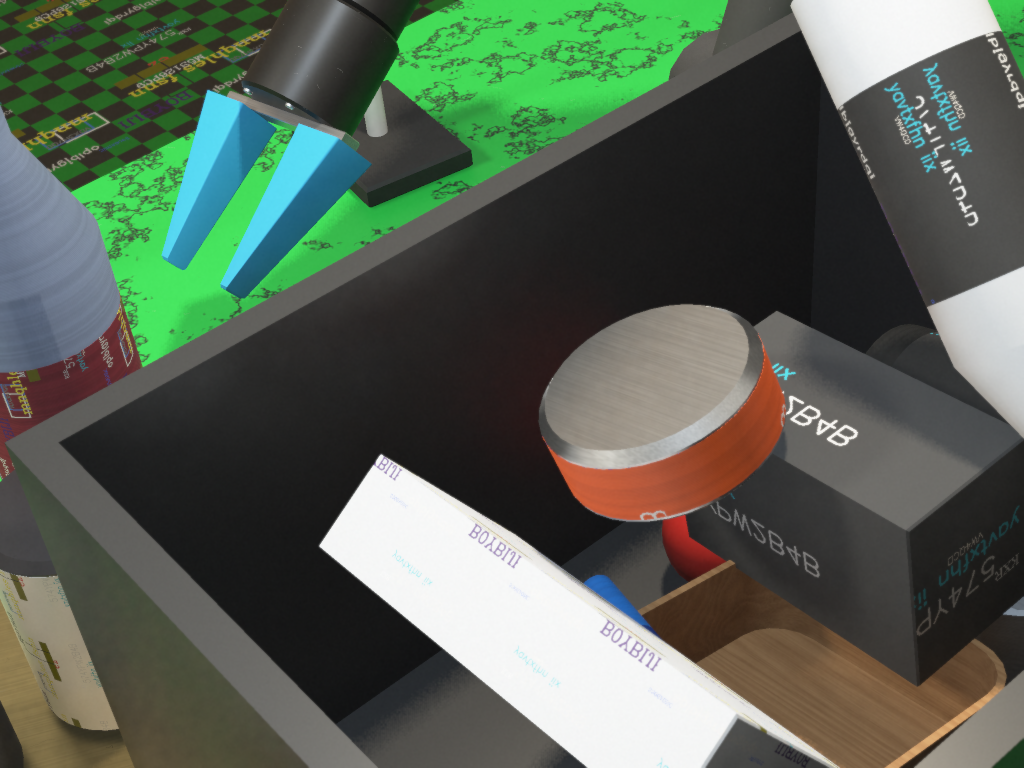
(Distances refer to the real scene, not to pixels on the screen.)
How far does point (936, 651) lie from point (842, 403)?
95mm

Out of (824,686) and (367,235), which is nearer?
(824,686)

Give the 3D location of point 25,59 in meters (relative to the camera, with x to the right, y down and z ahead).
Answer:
(-0.836, -0.557, 2.800)

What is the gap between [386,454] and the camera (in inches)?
25.57

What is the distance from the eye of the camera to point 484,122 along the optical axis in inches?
42.40

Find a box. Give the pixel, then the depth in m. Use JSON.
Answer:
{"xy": [877, 506], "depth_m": 0.555}

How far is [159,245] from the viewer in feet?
3.29

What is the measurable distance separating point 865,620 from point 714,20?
65.4 centimetres

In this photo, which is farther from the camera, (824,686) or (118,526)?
(824,686)

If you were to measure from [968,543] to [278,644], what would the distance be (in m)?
0.27

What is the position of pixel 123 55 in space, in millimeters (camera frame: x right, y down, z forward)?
(-663, -560, 2781)

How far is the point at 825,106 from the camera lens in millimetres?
730

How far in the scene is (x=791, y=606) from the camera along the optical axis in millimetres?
678

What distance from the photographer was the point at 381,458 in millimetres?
564

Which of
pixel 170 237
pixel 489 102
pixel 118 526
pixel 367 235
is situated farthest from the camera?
pixel 489 102

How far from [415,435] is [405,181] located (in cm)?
38.9

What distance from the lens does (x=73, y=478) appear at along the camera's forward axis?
1.720 ft

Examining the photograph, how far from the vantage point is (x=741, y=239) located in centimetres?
74.1
